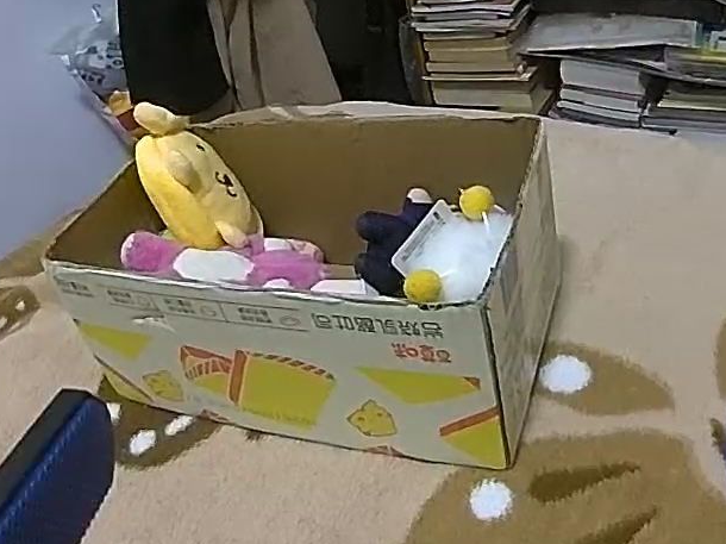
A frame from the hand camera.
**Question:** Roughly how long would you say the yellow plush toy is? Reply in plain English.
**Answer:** A ruler laid along the yellow plush toy would read about 3.8 in.

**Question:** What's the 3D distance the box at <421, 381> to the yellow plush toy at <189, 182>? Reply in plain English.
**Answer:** The distance from the box at <421, 381> to the yellow plush toy at <189, 182> is 7.1 in.

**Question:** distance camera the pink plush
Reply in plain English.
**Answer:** The z-distance from the camera to the pink plush is 15.6 in.

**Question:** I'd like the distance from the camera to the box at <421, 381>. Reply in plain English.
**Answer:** In camera coordinates, the box at <421, 381> has a depth of 12.1 in.

